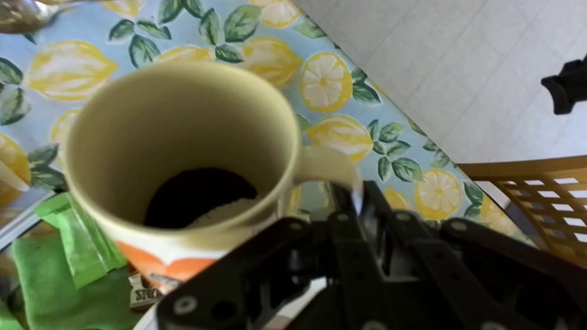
Question: Depth estimate for the point at (382, 230), please. Round it. Answer in a sentence.
Answer: The point at (382, 230) lies at roughly 14 centimeters from the camera.

Question: How far away from the viewer does the point at (153, 17) sit? Round it. Answer in a sentence.
Answer: By my estimate, the point at (153, 17) is 39 centimeters from the camera.

Question: does the point at (12, 83) sit further than 20 centimeters away from the lens
Answer: Yes

Question: Between the point at (105, 244) and the point at (306, 59), what's the distance? Round it. Answer in a sentence.
Answer: The segment joining the point at (105, 244) and the point at (306, 59) has a length of 32 centimeters.

